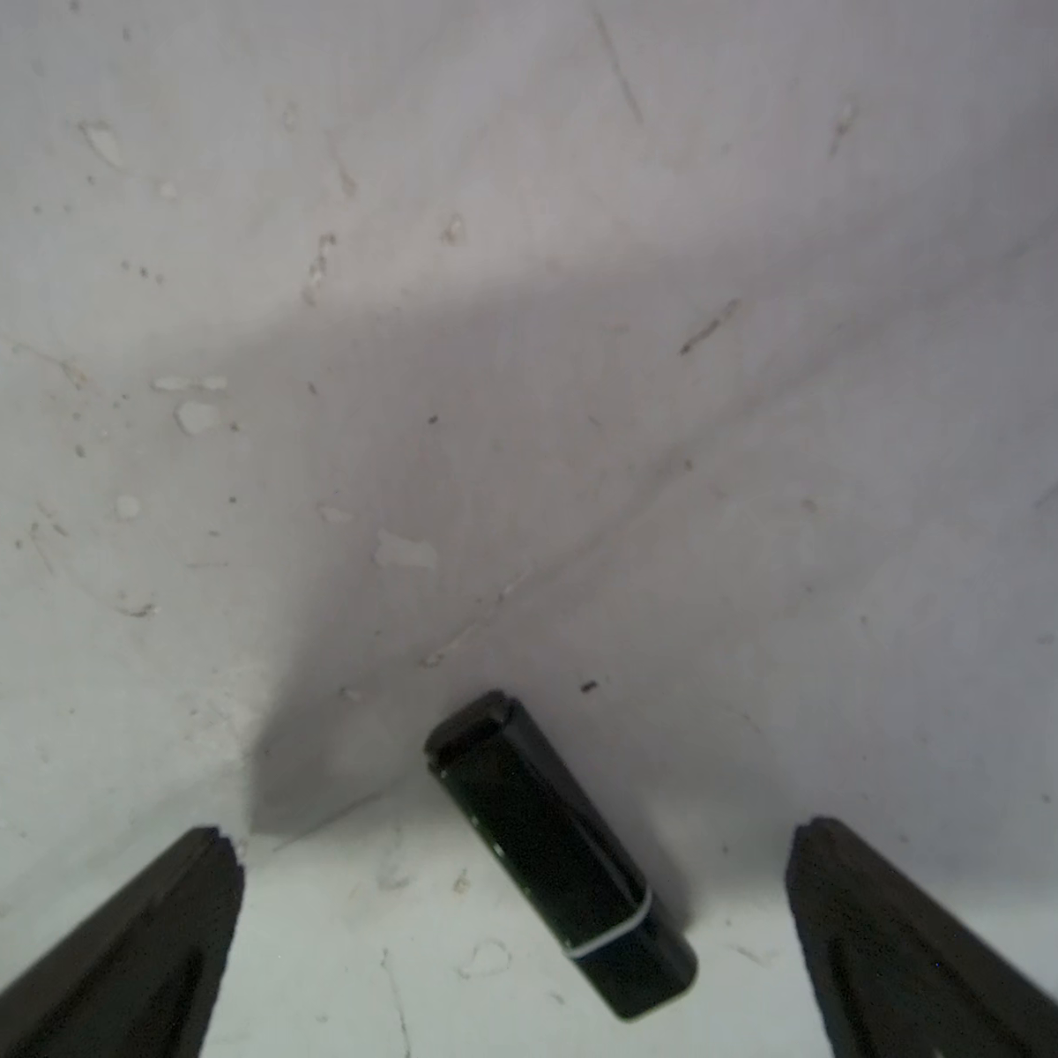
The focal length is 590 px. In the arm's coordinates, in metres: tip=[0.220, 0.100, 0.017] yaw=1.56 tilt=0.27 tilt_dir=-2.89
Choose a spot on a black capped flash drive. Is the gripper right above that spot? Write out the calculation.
Black capped flash drive: at (560, 852)
Going straight down, the gripper lands at: (511, 857)
Error right in the image ≈ 0.007 m
Error up in the image ≈ 0.002 m
Image right, in the arm's axes = (cos(yaw), sin(yaw)) = (cos(1.56), sin(1.56)) = (0.011, 1.000)
Image up, in the arm's axes = (-sin(yaw), cos(yaw)) = (-1.000, 0.011)
Move = error right × image right + error up × image up = 0.007 × (0.011, 1.000) + 0.002 × (-1.000, 0.011) = (-0.002, 0.007) m
New position = tip + move = (0.220, 0.100) + (-0.002, 0.007) = (0.218, 0.107) m
Length of the move = √((-0.002)² + 0.007²) = 0.007 m
Lined up (within 0.02 m)? 0.007 < 0.02, so yes
